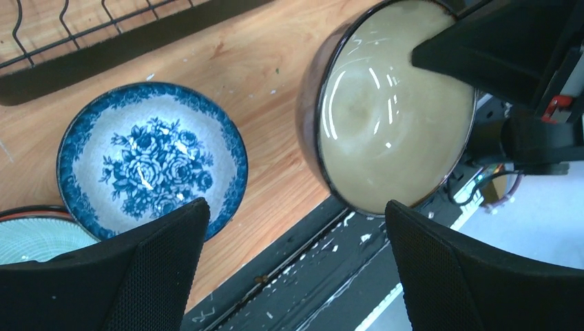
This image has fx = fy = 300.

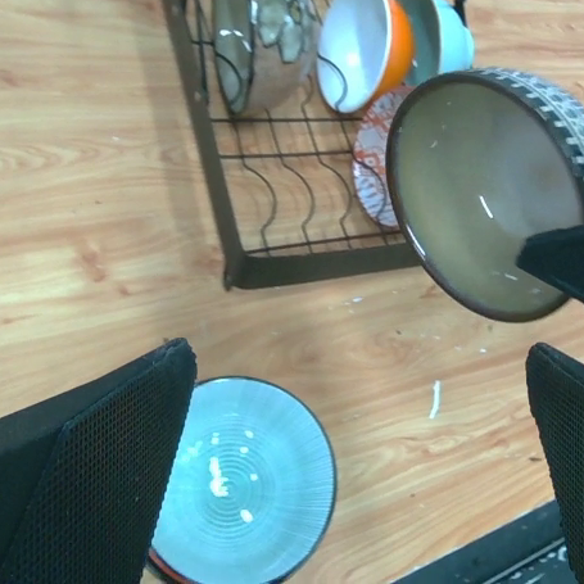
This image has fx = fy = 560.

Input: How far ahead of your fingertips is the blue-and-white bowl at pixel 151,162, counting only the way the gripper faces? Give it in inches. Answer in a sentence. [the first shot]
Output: Along the gripper's pointing direction, the blue-and-white bowl at pixel 151,162 lies ahead of the fingertips by 2.9 in.
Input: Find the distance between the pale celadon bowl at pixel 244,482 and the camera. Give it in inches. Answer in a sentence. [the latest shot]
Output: From where the picture was taken, the pale celadon bowl at pixel 244,482 is about 13.0 in away.
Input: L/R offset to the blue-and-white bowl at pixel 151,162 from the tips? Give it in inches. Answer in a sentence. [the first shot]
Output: With respect to the gripper tips, the lateral displacement of the blue-and-white bowl at pixel 151,162 is 4.7 in to the left.
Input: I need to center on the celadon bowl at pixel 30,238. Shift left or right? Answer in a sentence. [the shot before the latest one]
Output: To grasp the celadon bowl at pixel 30,238, the jaws have to slide left.
